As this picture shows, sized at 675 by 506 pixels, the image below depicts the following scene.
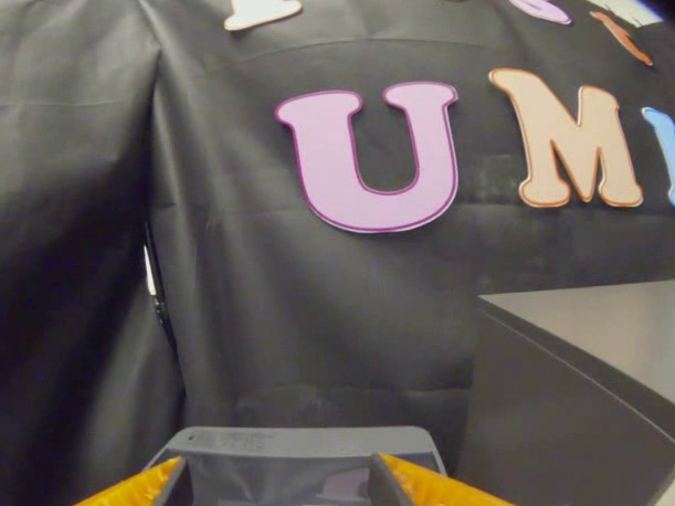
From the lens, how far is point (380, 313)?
0.29m

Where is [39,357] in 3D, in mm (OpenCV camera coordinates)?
(-257, 93, 223)

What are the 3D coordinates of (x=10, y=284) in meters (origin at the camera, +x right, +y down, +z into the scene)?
(-0.263, 0.015, 0.206)

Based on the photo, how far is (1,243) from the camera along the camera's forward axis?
7.72 inches

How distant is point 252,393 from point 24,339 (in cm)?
22.2

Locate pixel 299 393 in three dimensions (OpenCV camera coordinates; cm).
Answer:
(-3.2, 14.5, 30.2)

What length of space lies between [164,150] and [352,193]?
18.1 centimetres

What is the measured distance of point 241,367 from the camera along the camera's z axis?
30.9 cm

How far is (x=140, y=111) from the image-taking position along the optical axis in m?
0.29

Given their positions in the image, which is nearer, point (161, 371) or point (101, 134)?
point (101, 134)

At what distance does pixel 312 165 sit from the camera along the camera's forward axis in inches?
11.70

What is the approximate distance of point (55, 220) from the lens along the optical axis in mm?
233

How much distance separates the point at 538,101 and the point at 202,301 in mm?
371

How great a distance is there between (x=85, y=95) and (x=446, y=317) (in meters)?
0.39

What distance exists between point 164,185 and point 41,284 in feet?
0.50

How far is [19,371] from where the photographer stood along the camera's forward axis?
0.667ft

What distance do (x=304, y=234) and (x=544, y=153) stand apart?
228 mm

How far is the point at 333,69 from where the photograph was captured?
285 millimetres

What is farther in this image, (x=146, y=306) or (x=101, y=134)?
(x=146, y=306)

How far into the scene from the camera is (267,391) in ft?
1.01
